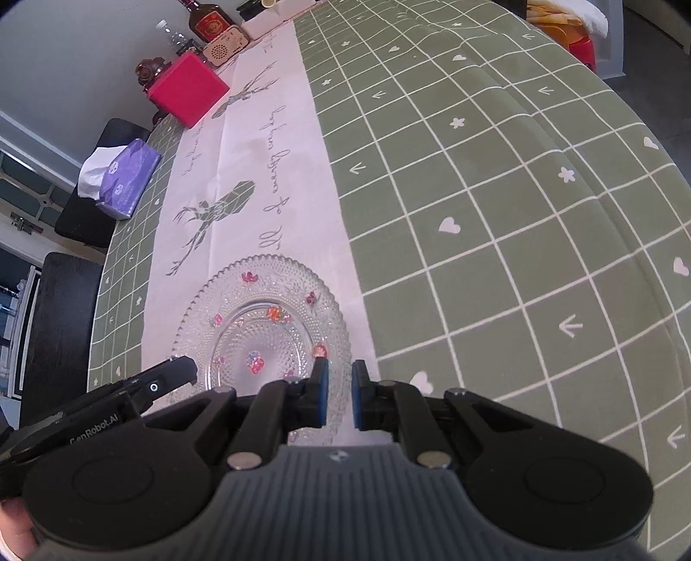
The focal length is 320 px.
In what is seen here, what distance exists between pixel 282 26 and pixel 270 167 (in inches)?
22.42

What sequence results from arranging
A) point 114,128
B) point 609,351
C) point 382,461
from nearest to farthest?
point 382,461, point 609,351, point 114,128

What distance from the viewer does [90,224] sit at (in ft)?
1.861

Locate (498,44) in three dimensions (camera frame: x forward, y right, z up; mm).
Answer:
(249, 177, 275)

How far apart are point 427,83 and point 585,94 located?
0.164 meters

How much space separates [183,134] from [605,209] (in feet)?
2.284

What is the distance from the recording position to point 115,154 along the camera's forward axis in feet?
1.684

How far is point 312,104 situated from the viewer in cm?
35.6

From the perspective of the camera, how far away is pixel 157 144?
0.637m

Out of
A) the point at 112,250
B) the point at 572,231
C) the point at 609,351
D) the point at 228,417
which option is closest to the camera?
the point at 228,417

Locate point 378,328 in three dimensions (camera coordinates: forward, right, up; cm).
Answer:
(21.5, 2.6, -2.5)

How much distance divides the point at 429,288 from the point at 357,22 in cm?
50.1

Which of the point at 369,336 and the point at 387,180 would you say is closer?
the point at 369,336

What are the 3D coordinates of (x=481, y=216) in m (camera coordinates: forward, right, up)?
(0.206, 0.098, 0.052)

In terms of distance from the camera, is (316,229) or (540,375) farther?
(316,229)

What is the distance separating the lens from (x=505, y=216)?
19.7cm

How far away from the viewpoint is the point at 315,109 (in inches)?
13.73

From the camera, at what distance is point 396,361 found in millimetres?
202

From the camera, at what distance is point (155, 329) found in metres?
0.350

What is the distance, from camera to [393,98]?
0.291m

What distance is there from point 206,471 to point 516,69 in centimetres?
36.9

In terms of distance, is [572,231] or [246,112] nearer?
[572,231]

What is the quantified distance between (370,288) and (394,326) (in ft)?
0.113
